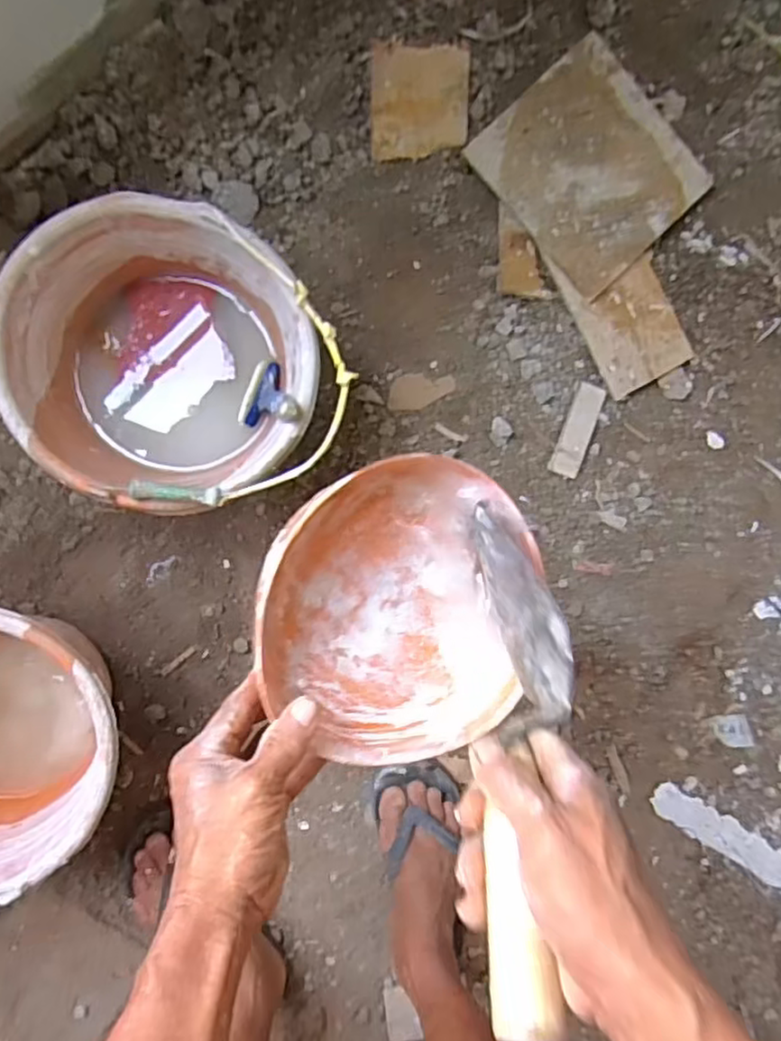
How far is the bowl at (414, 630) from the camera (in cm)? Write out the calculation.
Edge pixels: (396, 456), (396, 764)
Real size ≈ 21.4 cm
Apparent size = 764 - 456 = 308 px
Focal length ≈ 670 px
Distance = focal length * real size / apparent size = 670 * 21.4 / 308 = 46.6 cm
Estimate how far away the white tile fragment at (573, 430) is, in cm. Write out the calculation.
Edge pixels: (595, 385), (560, 476)
Real size ≈ 12.3 cm
Apparent size = sqrt((595 - 560)^2 + (476 - 385)^2) = 97 px
Distance = focal length * real size / apparent size = 670 * 12.3 / 97 = 85.0 cm
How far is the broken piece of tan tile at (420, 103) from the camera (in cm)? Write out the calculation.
Edge pixels: (414, 46), (414, 161)
Real size ≈ 13.4 cm
Apparent size = 161 - 46 = 115 px
Distance = focal length * real size / apparent size = 670 * 13.4 / 115 = 78.1 cm
